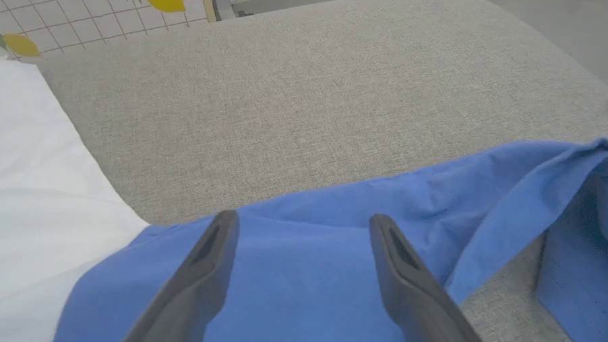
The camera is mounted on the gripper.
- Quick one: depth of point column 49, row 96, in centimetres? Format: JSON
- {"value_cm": 26}
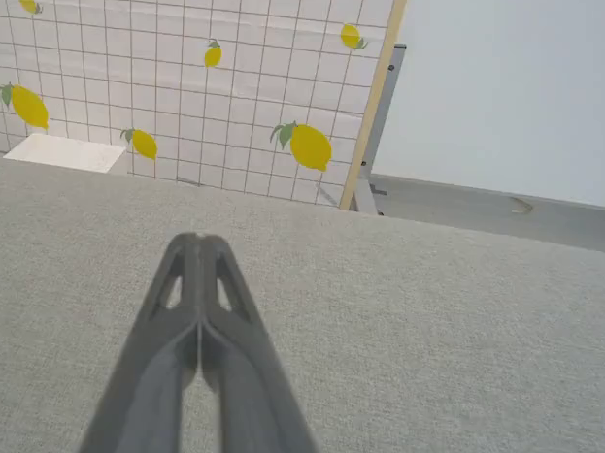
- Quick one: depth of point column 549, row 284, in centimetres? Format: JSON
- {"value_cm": 43}
